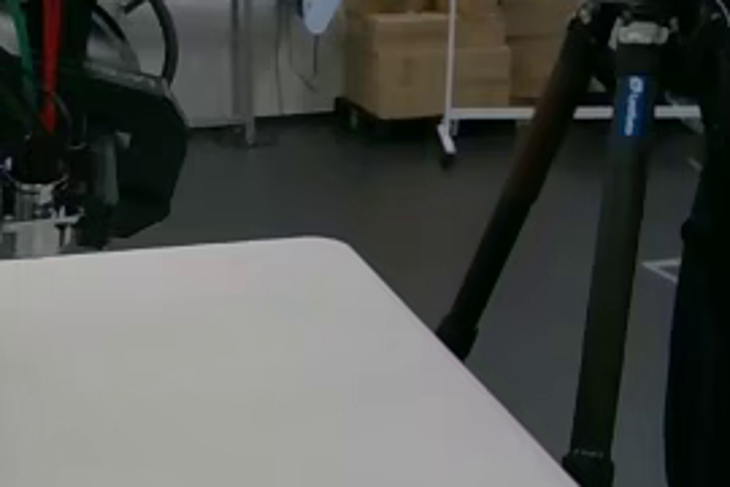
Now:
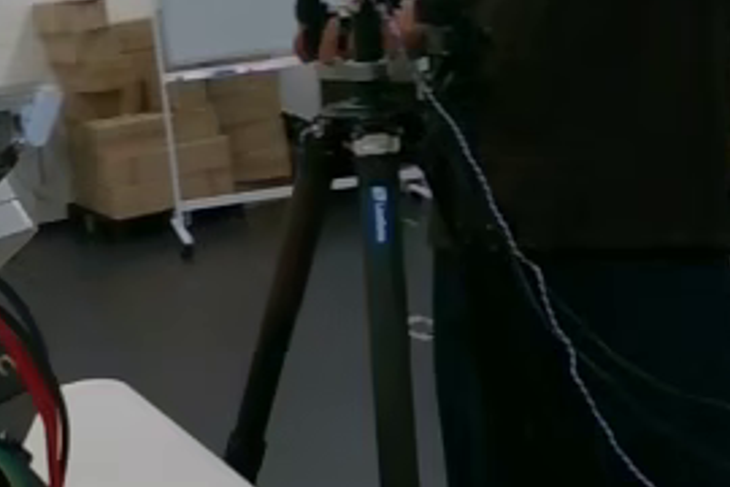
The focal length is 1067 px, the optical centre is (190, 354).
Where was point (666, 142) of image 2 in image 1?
out of view
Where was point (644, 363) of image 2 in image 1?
out of view
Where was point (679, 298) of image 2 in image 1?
out of view
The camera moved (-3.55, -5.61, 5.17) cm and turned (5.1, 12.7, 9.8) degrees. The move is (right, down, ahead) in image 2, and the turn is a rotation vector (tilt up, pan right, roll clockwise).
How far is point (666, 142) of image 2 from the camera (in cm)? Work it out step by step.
Match in image 1: out of view, so can't triangulate
Depth ≈ 128.2 cm
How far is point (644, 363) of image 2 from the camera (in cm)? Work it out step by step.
Match in image 1: out of view, so can't triangulate
Depth ≈ 134.8 cm
